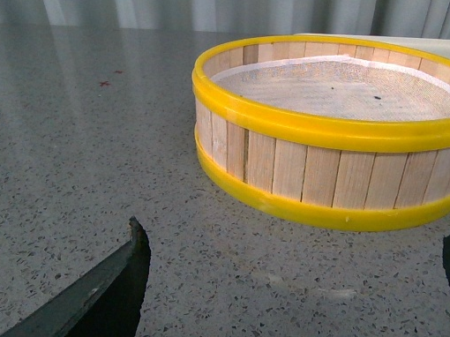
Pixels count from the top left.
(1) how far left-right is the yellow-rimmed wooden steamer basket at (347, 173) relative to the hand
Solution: 0.036 m to the right
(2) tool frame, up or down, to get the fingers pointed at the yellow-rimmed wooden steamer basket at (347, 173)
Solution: down
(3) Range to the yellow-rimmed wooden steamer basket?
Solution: ~0.184 m
